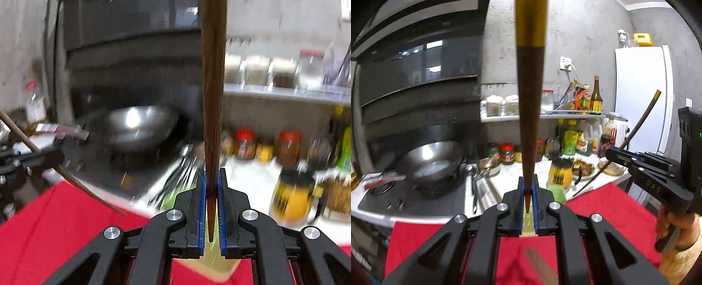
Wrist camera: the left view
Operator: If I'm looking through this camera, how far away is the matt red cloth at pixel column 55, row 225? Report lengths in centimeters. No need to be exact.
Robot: Close to 45 centimeters.
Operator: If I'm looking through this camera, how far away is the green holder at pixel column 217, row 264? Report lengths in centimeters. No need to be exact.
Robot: Close to 30 centimeters.
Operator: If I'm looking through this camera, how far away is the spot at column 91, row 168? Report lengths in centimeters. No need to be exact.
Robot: Close to 72 centimeters.
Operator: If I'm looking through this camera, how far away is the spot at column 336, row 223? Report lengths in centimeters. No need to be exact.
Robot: Close to 36 centimeters.
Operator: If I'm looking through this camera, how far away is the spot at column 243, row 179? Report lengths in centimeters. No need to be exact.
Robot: Close to 63 centimeters.
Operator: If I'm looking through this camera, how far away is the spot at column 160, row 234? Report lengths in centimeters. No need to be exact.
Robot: Close to 7 centimeters.
